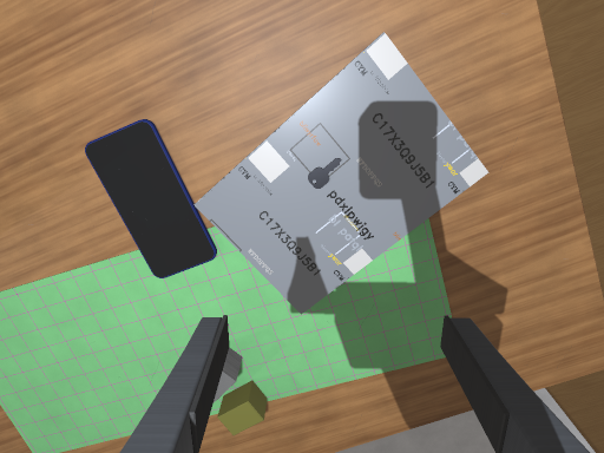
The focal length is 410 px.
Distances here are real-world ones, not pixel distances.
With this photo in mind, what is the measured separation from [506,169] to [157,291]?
1.313ft

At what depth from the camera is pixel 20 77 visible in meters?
0.40

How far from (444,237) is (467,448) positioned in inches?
24.25

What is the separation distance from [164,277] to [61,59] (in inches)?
9.41

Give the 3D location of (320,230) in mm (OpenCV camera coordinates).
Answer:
(18, 4, 414)

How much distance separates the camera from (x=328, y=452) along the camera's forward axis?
1.771 feet

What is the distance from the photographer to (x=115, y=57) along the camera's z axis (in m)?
0.39

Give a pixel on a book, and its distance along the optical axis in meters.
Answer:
[360, 194], 0.401 meters

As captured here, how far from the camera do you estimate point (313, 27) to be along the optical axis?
38.0 centimetres

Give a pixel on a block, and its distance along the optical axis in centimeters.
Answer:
(242, 408), 47.1 centimeters

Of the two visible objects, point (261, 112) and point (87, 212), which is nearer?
point (261, 112)

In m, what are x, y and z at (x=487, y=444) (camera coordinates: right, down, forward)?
(0.374, 0.438, 0.824)

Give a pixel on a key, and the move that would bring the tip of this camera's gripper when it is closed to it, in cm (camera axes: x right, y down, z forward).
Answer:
(322, 174), offset (0.9, -8.4, 26.1)

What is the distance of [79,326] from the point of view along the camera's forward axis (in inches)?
19.12

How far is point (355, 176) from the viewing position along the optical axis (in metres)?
0.40

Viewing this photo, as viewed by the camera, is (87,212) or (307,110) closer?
(307,110)

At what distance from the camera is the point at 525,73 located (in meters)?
0.39

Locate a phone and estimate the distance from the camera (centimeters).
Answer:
(151, 198), 42.5 centimeters

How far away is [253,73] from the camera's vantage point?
1.292 ft

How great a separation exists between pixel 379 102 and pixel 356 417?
15.15 inches

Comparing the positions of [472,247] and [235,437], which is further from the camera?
[235,437]
